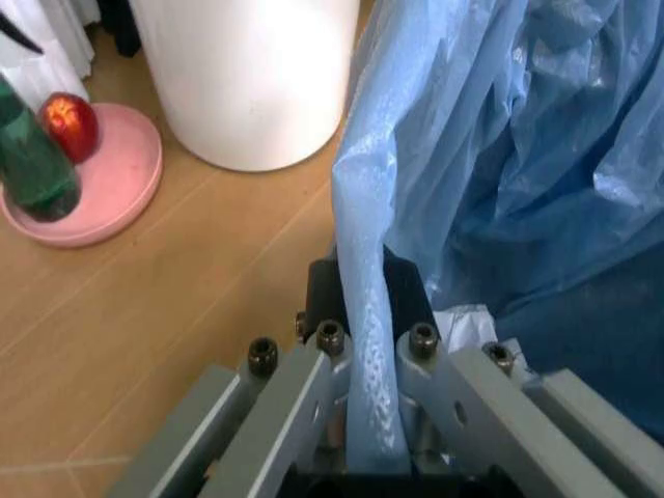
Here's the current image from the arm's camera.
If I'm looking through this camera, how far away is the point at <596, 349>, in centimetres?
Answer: 21 centimetres
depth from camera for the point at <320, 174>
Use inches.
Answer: 23 inches
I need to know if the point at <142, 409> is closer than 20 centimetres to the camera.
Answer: no
